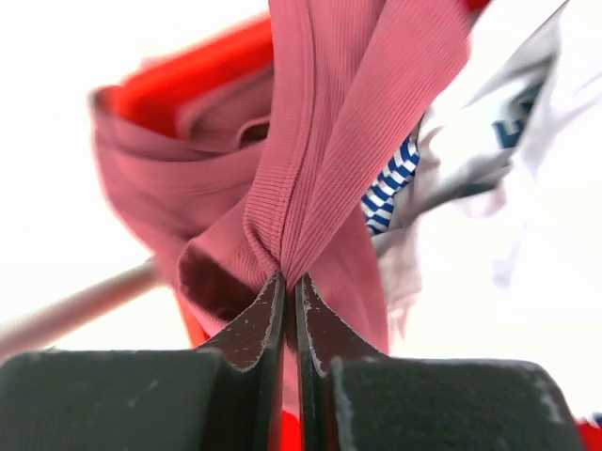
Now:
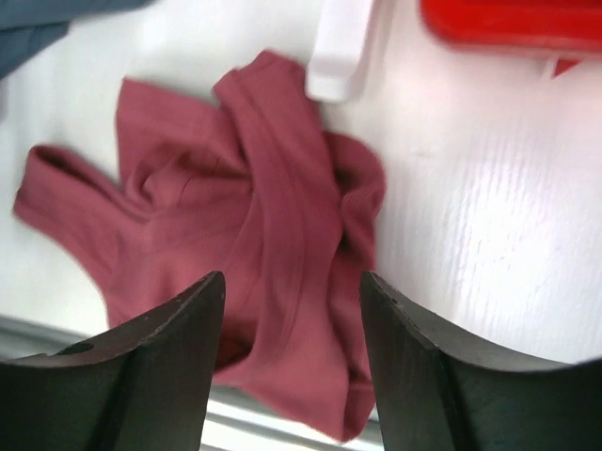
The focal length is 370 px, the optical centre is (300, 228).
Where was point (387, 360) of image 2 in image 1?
on the gripper
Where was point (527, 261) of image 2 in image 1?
out of view
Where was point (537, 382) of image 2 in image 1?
on the gripper
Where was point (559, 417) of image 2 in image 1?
on the gripper
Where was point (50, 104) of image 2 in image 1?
out of view
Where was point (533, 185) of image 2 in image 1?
out of view
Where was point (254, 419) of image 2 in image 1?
out of view
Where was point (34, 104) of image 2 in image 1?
out of view
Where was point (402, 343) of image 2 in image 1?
on the gripper
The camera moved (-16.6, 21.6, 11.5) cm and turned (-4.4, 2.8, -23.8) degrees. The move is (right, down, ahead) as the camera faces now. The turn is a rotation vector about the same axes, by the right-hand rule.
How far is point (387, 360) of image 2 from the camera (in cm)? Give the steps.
Same point in image 1: it moves with the camera, so can't triangulate
Depth by eye ≈ 10.6 cm
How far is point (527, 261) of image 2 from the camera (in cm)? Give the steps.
Same point in image 1: out of view, so can't triangulate
Depth by eye ≈ 21.6 cm
